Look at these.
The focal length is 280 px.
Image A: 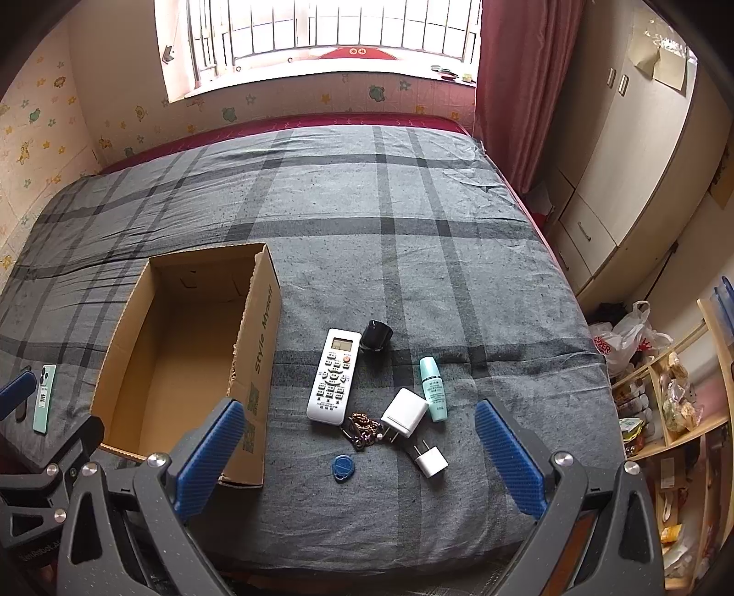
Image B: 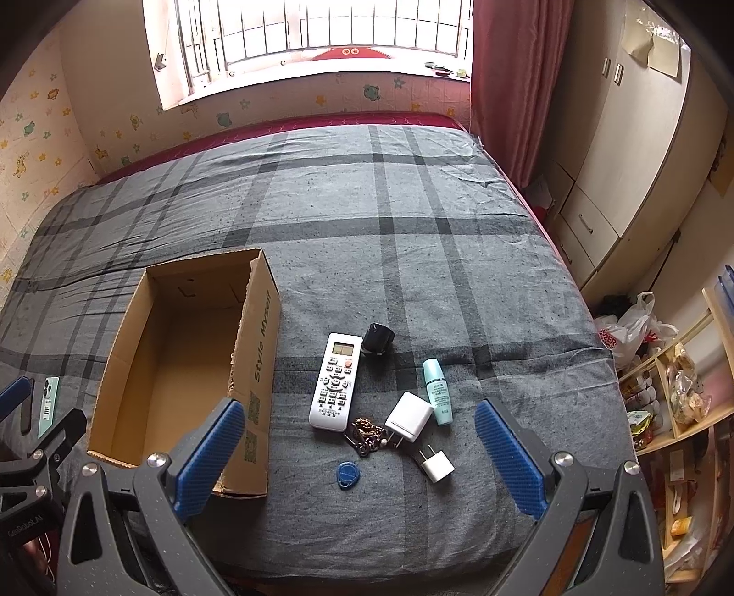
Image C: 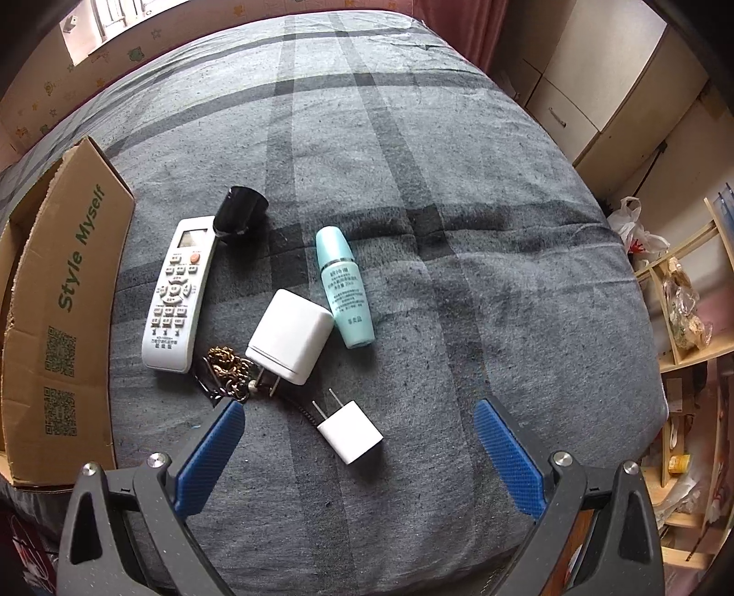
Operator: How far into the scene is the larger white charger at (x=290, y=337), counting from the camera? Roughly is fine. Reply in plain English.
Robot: Along the camera's viewing axis, the larger white charger at (x=290, y=337) is 167 millimeters out.
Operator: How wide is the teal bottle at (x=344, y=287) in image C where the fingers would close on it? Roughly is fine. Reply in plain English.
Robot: The width of the teal bottle at (x=344, y=287) in image C is 25 millimeters.
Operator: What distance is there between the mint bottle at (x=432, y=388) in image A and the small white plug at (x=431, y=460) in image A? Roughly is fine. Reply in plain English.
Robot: The segment joining the mint bottle at (x=432, y=388) in image A and the small white plug at (x=431, y=460) in image A has a length of 91 millimeters.
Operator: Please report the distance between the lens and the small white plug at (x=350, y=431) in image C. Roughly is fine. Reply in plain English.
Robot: Measured from the camera, the small white plug at (x=350, y=431) in image C is 151 millimeters away.
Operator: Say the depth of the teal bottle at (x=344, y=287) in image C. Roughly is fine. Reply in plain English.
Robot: The teal bottle at (x=344, y=287) in image C lies at roughly 179 millimeters from the camera.
